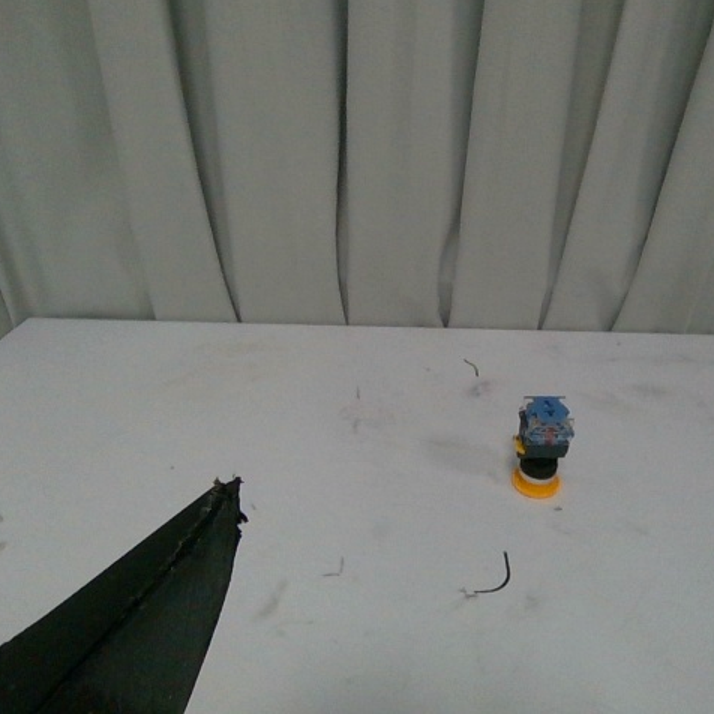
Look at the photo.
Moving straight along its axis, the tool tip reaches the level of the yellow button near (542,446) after 27.1 centimeters.
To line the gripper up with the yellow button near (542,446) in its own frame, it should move 8.0 centimeters to the right and 20.2 centimeters down.
